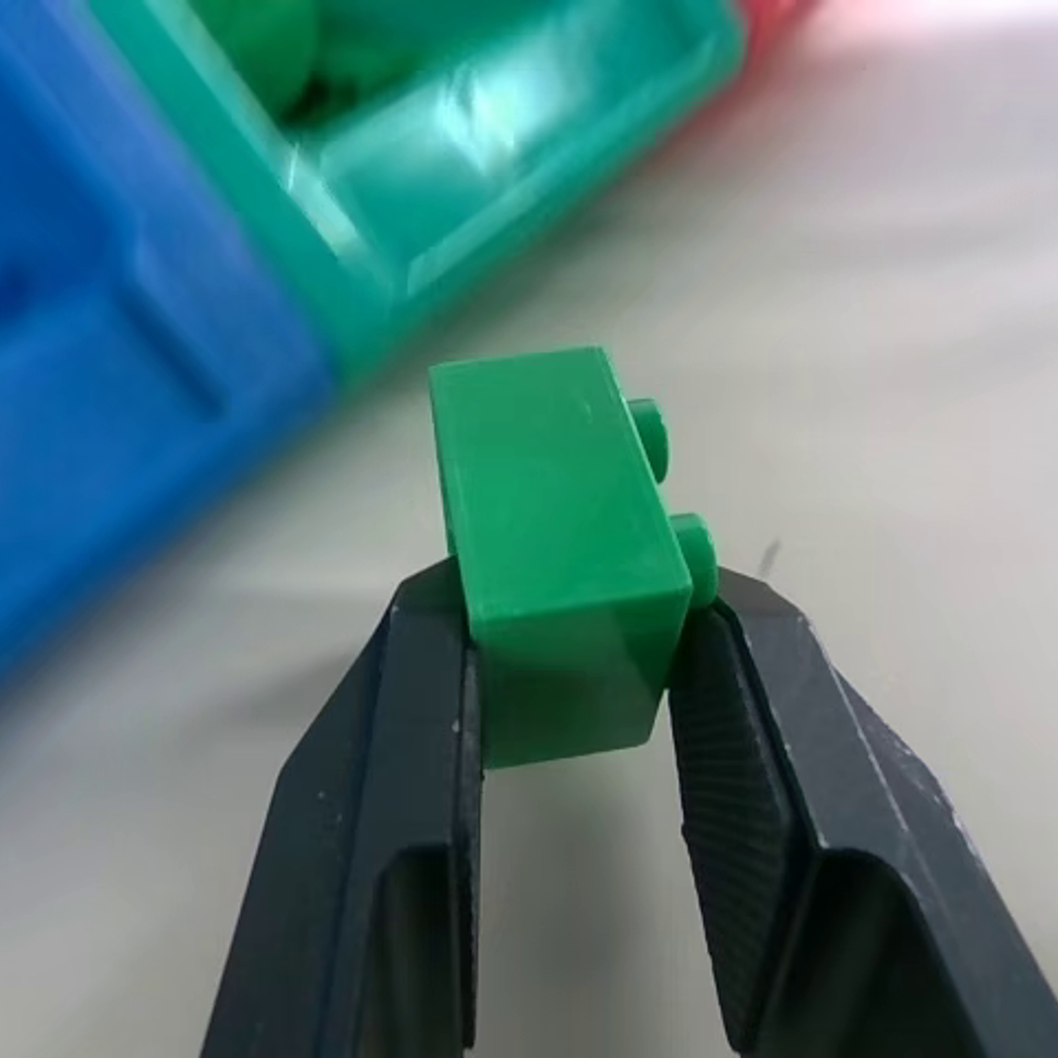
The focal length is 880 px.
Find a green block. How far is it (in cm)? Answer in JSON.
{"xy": [585, 583], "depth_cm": 7.5}
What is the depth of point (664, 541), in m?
0.077
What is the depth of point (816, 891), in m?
0.059
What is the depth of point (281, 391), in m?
0.119
